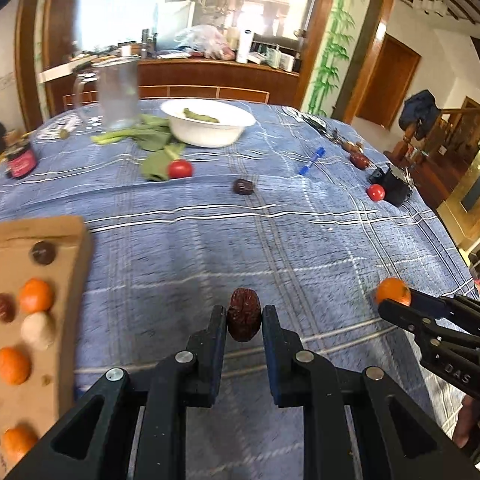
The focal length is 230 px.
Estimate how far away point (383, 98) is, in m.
3.148
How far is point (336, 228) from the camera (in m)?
0.270
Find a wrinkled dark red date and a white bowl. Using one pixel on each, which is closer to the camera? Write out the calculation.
Wrinkled dark red date: pixel (244, 314), depth ≈ 11.9 cm
White bowl: pixel (194, 132), depth ≈ 29.3 cm
Depths: 11.9 < 29.3
Closer: wrinkled dark red date
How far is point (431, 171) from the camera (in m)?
2.038
